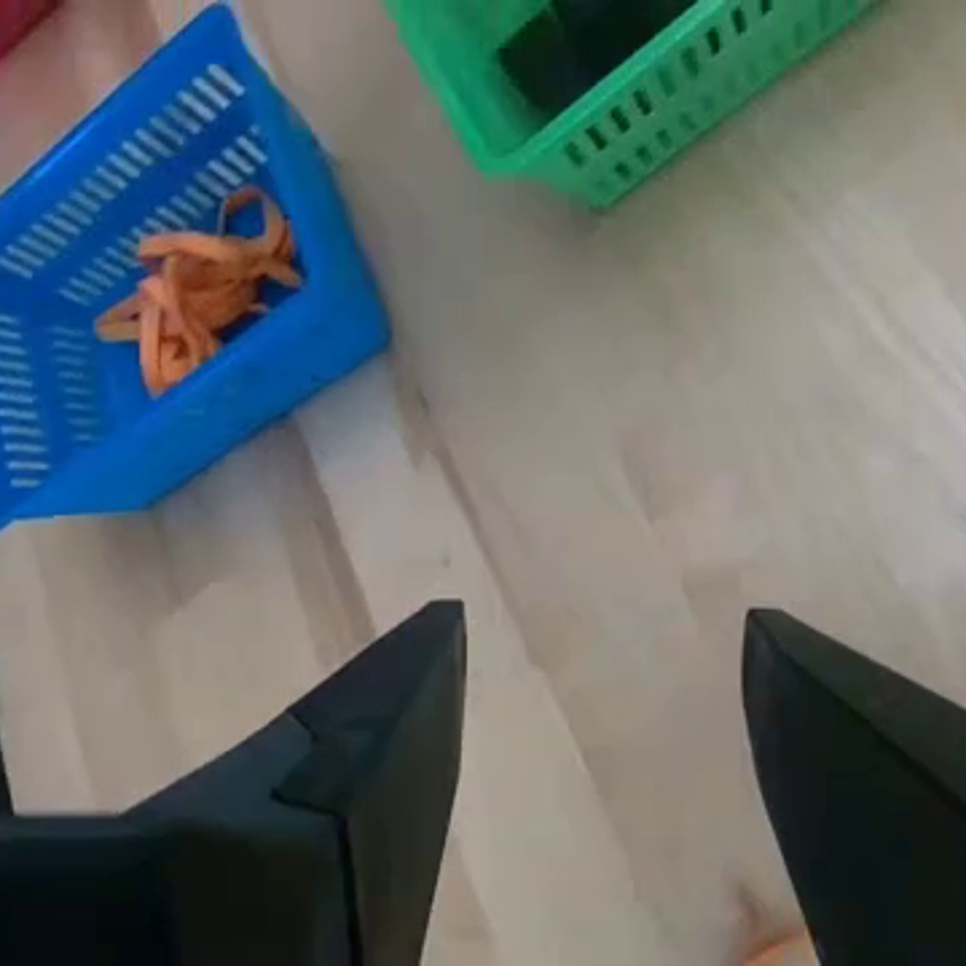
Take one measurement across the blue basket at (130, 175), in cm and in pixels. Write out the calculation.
True size ≈ 11.6 cm
Edge pixels: (35, 167), (225, 450)
Size in the image = √((225 − 35)² + (450 − 167)²) = 341 px
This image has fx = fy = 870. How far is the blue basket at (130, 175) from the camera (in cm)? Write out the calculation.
Distance = focal length × true size ÷ size in the image = 870 × 11.6 ÷ 341 = 29.6 cm
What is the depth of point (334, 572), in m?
0.284
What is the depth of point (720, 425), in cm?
23.4
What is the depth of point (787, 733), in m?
0.090
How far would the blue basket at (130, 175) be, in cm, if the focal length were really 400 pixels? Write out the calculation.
Distance = focal length × true size ÷ size in the image = 400 × 11.6 ÷ 341 = 13.6 cm
